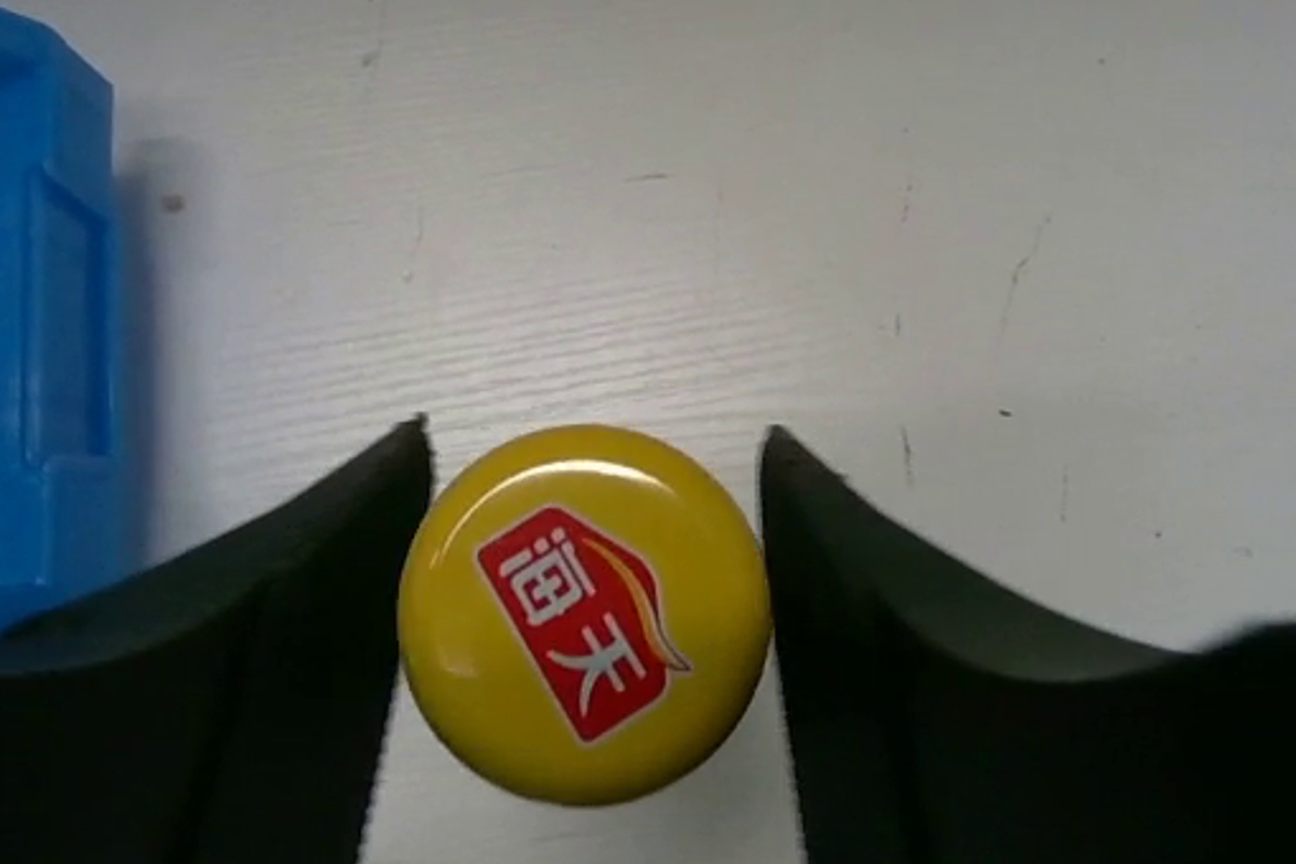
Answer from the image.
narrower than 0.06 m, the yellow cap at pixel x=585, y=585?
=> yes
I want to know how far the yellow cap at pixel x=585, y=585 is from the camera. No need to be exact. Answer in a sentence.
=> In this image, the depth of the yellow cap at pixel x=585, y=585 is roughly 3 in.
